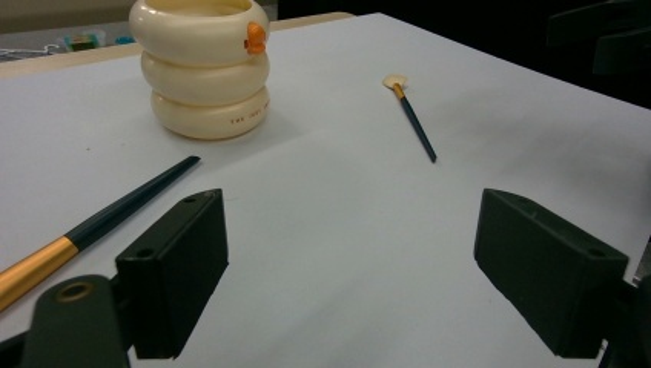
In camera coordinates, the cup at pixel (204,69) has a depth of 241 mm.
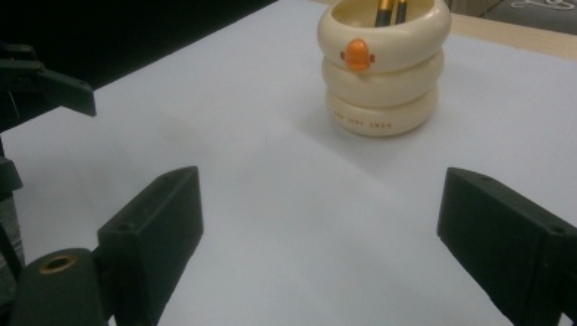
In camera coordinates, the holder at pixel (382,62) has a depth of 227 mm.
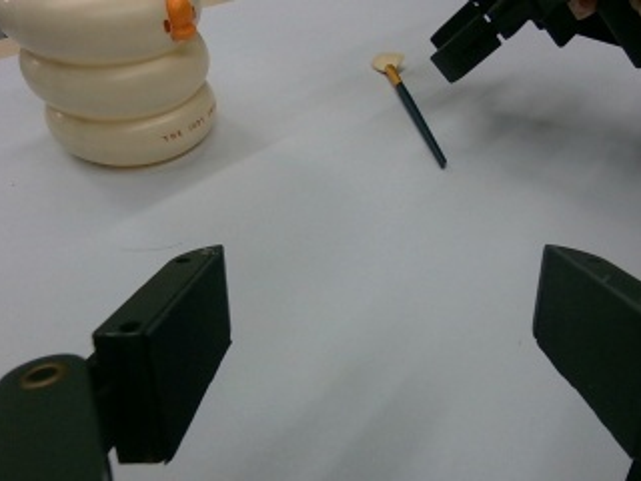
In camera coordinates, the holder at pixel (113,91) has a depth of 236 mm.
